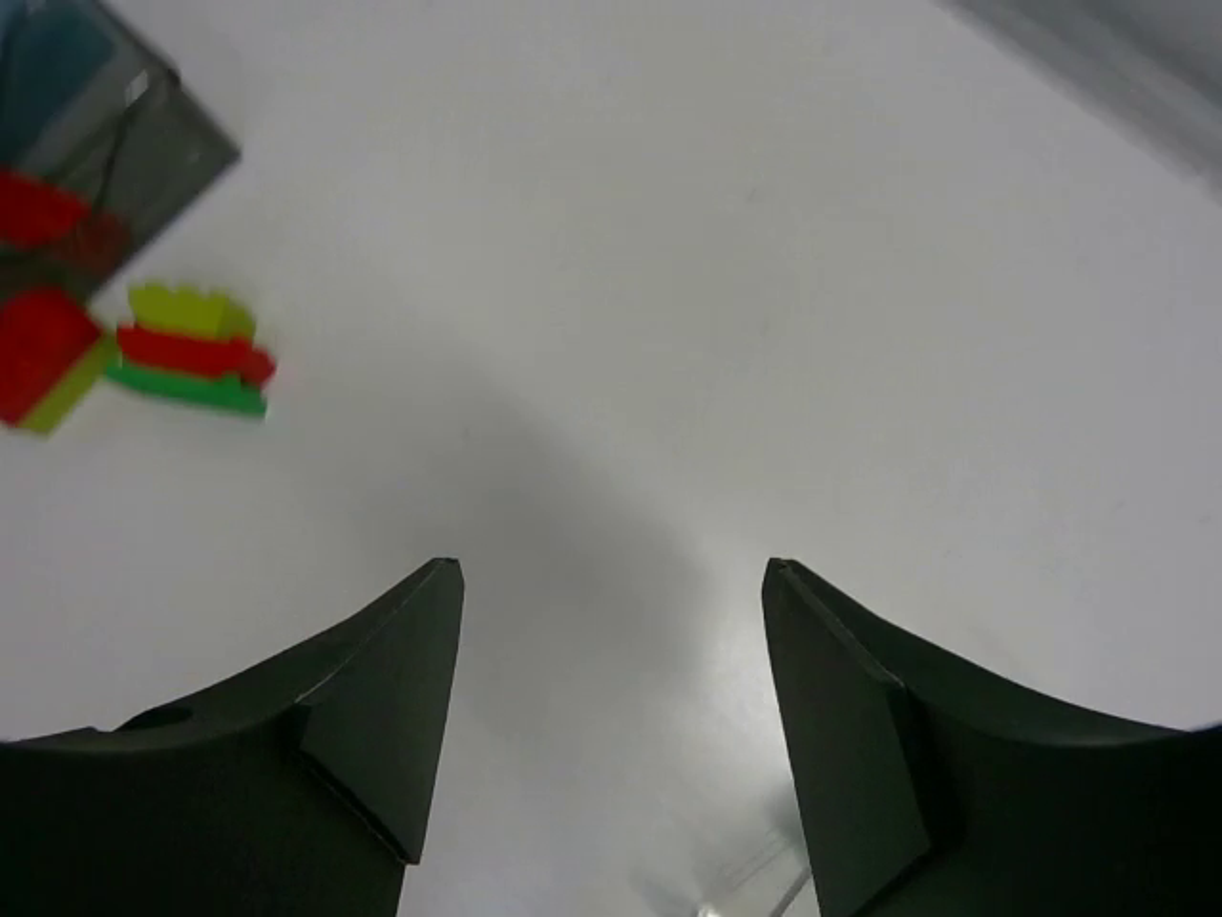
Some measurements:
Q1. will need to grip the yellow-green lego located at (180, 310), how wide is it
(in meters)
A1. I'd put it at 0.02 meters.

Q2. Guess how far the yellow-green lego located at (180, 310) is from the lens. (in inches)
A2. The camera is 14 inches from the yellow-green lego located at (180, 310).

